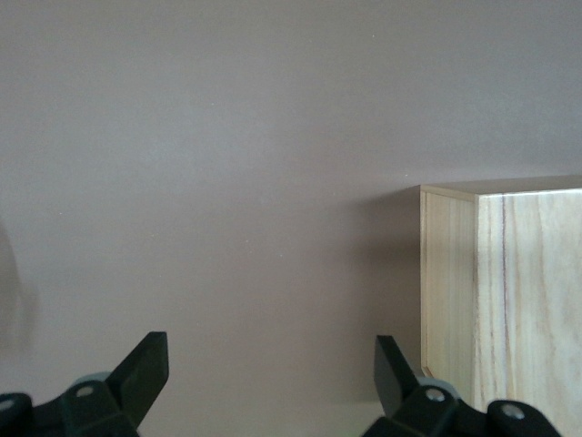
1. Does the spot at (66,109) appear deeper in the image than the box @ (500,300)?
Yes
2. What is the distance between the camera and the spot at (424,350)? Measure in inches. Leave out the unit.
25.4
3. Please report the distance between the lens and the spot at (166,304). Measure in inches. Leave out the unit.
26.0
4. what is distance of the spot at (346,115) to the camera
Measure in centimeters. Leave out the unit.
59.8
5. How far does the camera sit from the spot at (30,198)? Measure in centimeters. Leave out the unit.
63.9
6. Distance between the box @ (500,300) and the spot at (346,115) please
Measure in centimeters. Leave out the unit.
36.6
